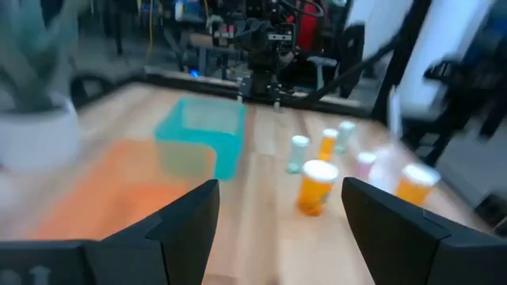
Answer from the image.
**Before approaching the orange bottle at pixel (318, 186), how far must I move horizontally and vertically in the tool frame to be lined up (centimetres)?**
The in-plane displacement from the gripper axis to the orange bottle at pixel (318, 186) amounts to 7.0 centimetres to the right and 10.9 centimetres down.

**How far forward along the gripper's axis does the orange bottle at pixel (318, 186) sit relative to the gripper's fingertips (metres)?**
The remaining forward travel before the fingers are even with the orange bottle at pixel (318, 186) is 0.199 metres.

